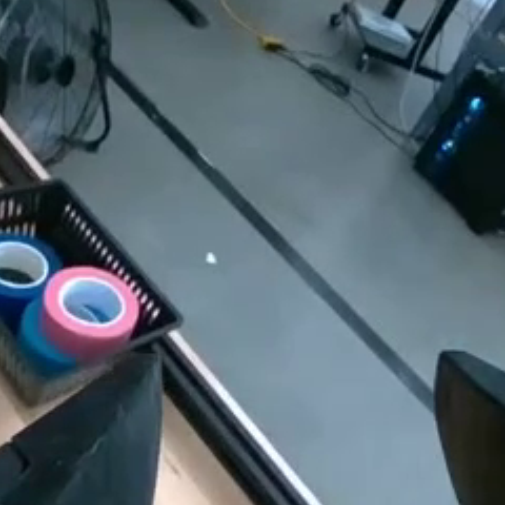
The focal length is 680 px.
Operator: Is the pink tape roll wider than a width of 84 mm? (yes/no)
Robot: no
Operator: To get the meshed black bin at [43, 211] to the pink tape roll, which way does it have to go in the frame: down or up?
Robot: down
